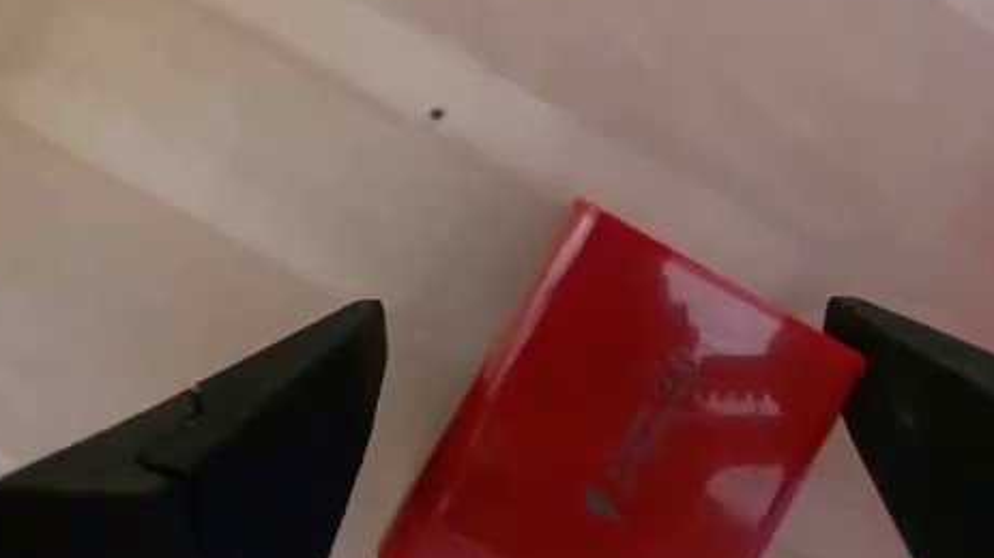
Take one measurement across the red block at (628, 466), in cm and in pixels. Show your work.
True size ≈ 4.2 cm
Opposite edges: (478, 381), (767, 545)
Size in the image = √((767 - 478)² + (545 - 381)²) = 332 px
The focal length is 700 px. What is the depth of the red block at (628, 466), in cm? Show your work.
Depth = focal length · true size / size in the image = 700 · 4.2 / 332 = 8.9 cm
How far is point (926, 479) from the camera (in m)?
0.083
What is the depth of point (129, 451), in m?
0.061
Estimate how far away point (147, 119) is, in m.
0.113
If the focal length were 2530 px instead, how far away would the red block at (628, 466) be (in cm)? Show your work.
Depth = focal length · true size / size in the image = 2530 · 4.2 / 332 = 32.0 cm
